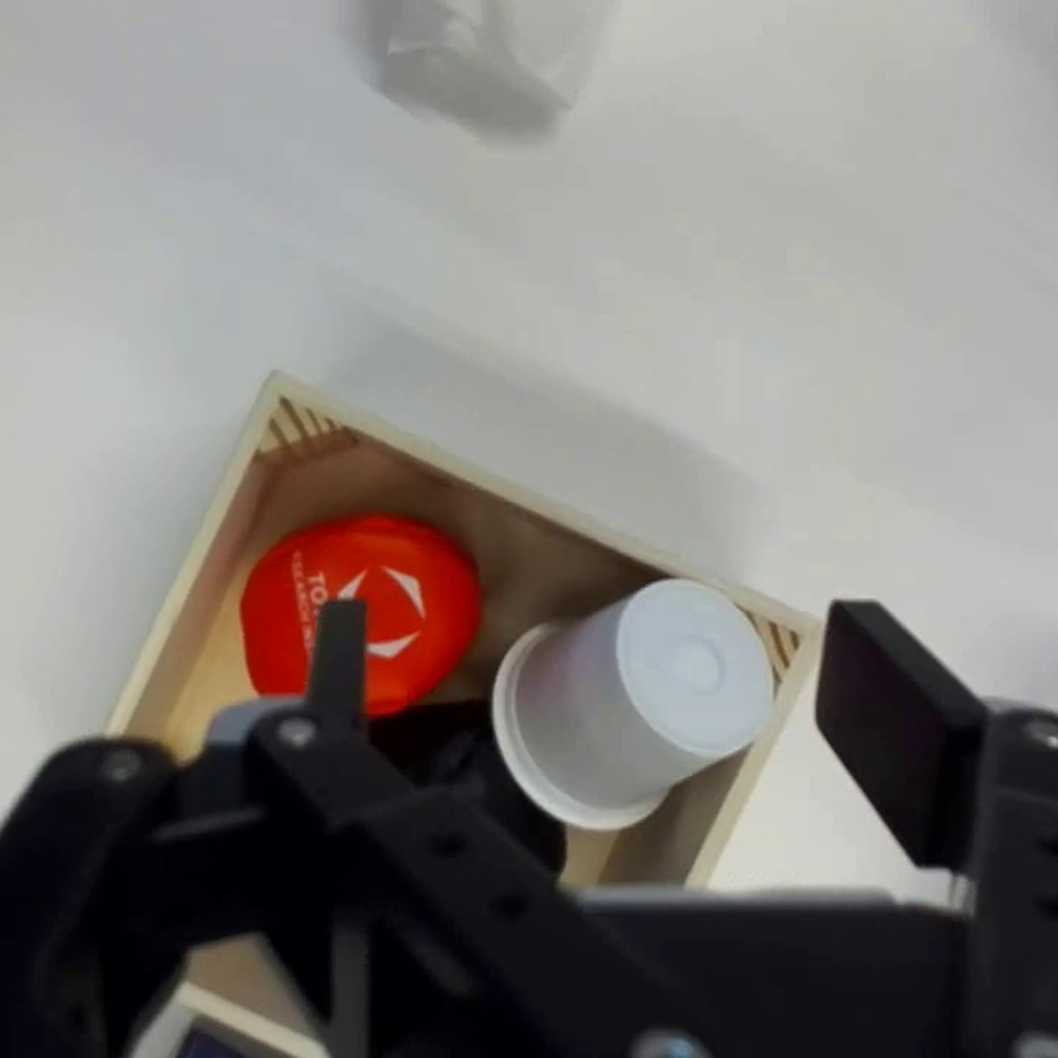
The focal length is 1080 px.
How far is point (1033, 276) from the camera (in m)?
0.293
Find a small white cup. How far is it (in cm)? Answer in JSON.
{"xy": [638, 700], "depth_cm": 20.3}
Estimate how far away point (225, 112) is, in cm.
29.6
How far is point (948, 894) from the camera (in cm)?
29.5
